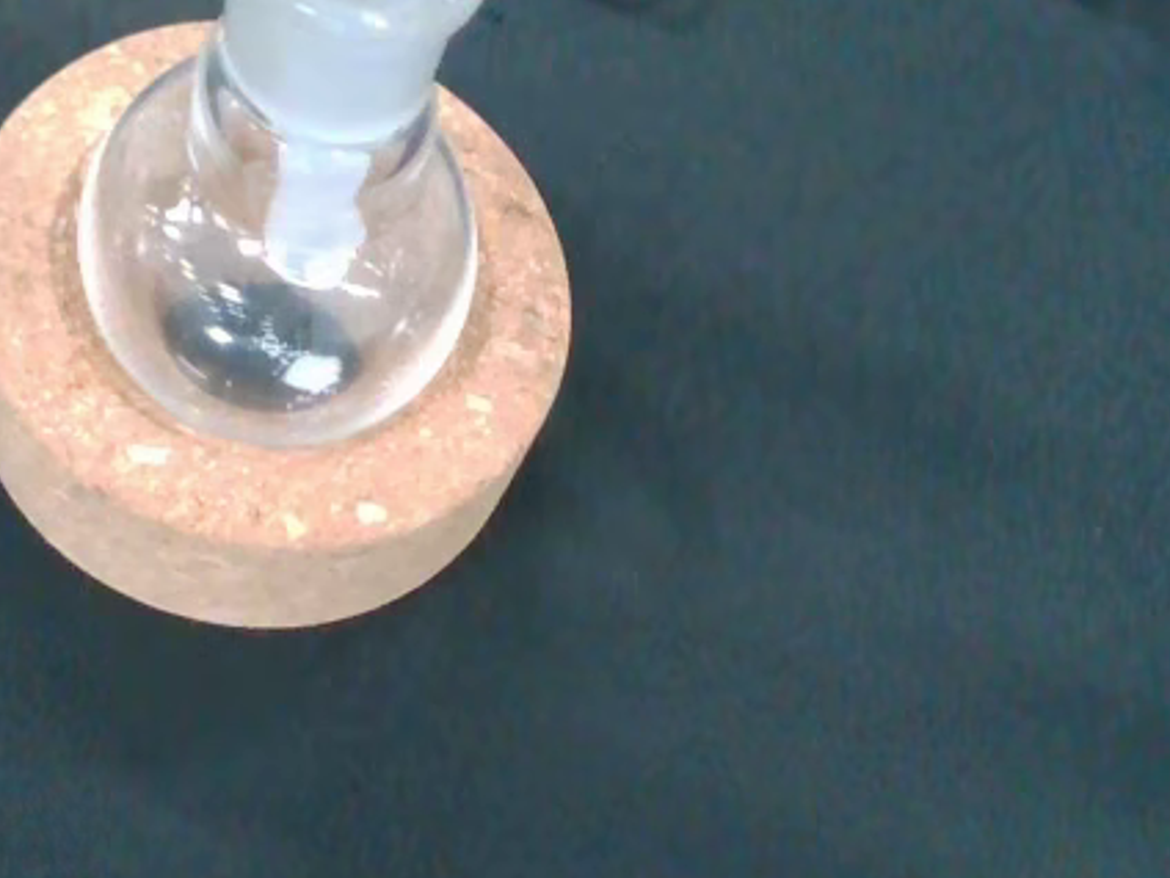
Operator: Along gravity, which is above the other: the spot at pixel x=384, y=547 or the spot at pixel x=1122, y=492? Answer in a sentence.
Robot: The spot at pixel x=384, y=547 is higher.
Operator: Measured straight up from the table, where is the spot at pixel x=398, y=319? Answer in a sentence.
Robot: It's 1.5 inches up.
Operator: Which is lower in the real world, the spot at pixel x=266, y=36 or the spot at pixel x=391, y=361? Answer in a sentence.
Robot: The spot at pixel x=391, y=361 is lower.
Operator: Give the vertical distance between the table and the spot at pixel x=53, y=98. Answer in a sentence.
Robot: It's 1.2 inches up.
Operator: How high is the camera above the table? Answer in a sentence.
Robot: The camera is at 8.5 inches.
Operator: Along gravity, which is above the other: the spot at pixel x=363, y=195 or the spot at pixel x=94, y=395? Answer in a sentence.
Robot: It's the spot at pixel x=363, y=195.
